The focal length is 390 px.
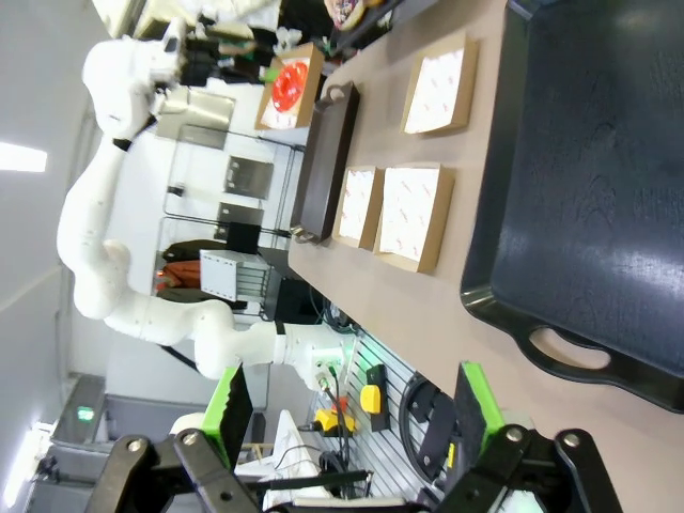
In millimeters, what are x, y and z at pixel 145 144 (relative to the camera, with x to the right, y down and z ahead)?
(-2135, -1321, 3695)

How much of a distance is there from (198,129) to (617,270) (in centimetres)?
433.5

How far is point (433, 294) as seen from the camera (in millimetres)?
494

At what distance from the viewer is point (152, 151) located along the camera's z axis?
3740 millimetres

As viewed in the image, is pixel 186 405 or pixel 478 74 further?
pixel 186 405

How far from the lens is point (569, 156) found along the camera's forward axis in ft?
1.02

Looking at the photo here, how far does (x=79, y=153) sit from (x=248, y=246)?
2.47 metres

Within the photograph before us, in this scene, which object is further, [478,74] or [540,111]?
[478,74]

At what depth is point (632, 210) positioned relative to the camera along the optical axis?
24.8 cm

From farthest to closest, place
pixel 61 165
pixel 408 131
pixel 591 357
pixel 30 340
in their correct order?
pixel 61 165
pixel 30 340
pixel 408 131
pixel 591 357

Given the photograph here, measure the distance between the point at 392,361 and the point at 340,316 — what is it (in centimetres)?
26.4

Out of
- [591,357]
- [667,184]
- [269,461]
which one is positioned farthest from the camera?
[269,461]

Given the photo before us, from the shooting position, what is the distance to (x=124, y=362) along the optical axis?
3.83m

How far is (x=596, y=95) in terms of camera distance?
0.28 m

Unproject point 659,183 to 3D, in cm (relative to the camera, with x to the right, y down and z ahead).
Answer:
(24.6, -6.5, 22.4)

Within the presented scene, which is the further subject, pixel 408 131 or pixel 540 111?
pixel 408 131

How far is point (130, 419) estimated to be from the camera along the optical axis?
12.103ft

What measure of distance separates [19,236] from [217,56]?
9.399 ft

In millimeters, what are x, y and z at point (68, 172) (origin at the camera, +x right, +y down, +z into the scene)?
(-2677, -919, 3052)

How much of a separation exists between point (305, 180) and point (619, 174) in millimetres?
902

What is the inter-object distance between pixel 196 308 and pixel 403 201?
60.9cm

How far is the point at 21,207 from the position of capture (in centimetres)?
222.6

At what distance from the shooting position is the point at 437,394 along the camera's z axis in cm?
65.7
